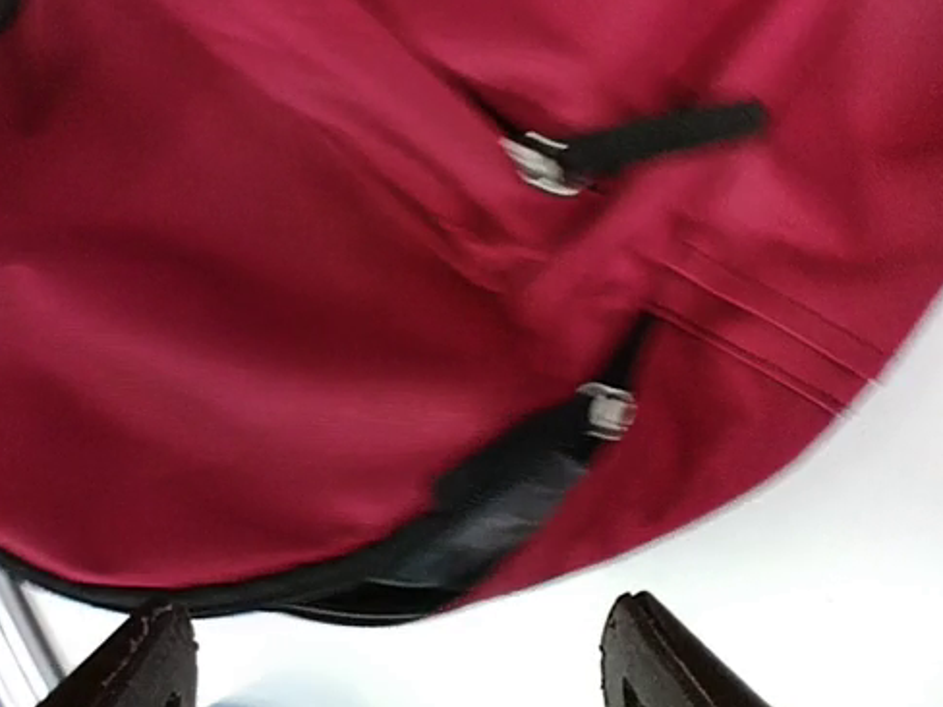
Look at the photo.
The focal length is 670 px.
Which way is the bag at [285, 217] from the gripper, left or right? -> Left
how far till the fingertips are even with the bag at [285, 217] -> 120 mm
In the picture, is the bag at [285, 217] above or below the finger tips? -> Above
